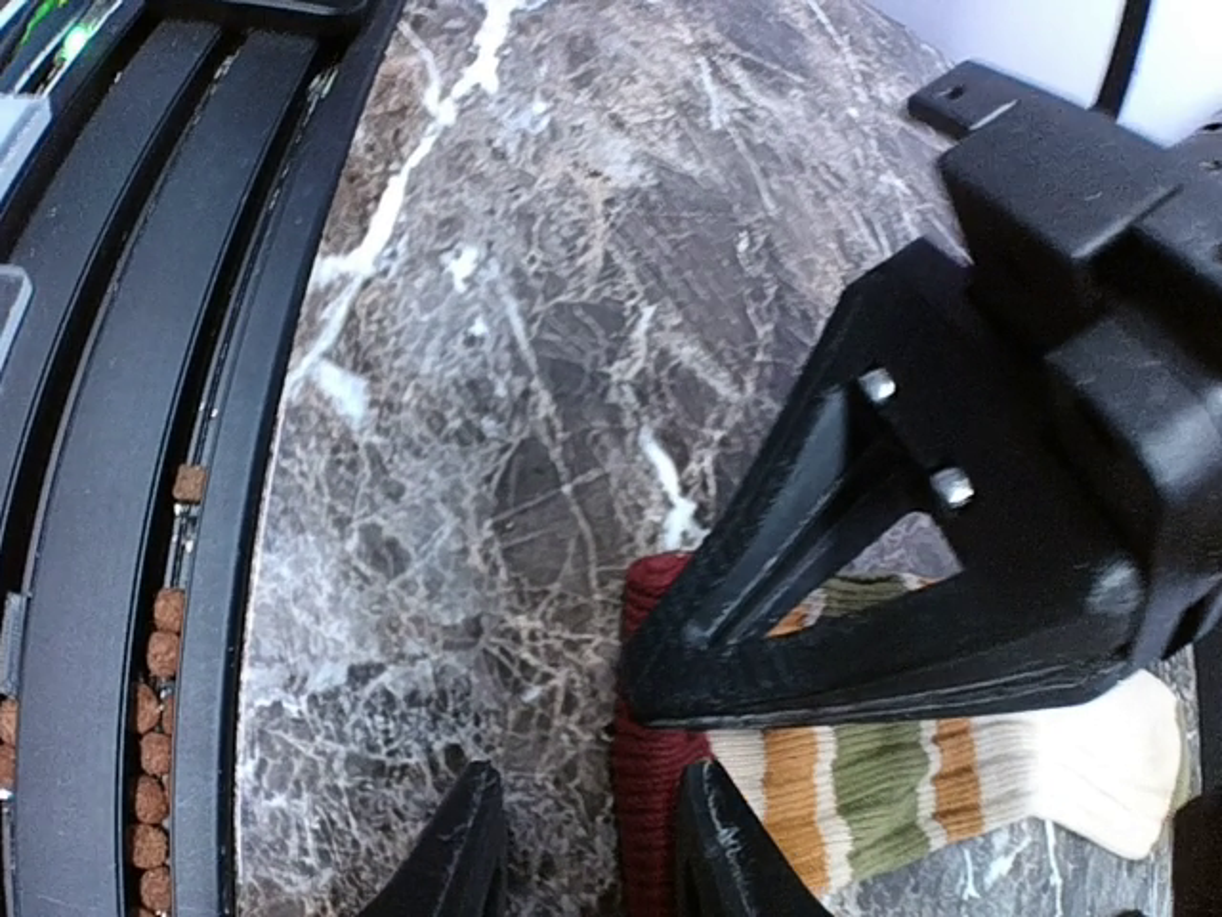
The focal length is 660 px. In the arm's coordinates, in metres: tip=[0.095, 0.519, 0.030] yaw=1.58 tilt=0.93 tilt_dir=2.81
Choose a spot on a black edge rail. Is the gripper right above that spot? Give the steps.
Black edge rail: pixel (104, 516)
Spot straight below the gripper: (555, 783)
Offset right in the picture ≈ -0.086 m
Offset up in the picture ≈ 0.038 m
Picture right, in the arm's axes = (cos(yaw), sin(yaw)) = (cos(1.58), sin(1.58)) = (-0.009, 1.000)
Picture up, in the arm's axes = (-sin(yaw), cos(yaw)) = (-1.000, -0.009)
Move = offset right · picture right + offset up · picture up = -0.086 · (-0.009, 1.000) + 0.038 · (-1.000, -0.009) = (-0.037, -0.086) m
Target = tip + move = (0.095, 0.519) + (-0.037, -0.086) = (0.058, 0.433) m
Length of the move = √((-0.037)² + (-0.086)²) = 0.094 m
Lined up (within 0.02 m)? 0.094 ≥ 0.02, so no
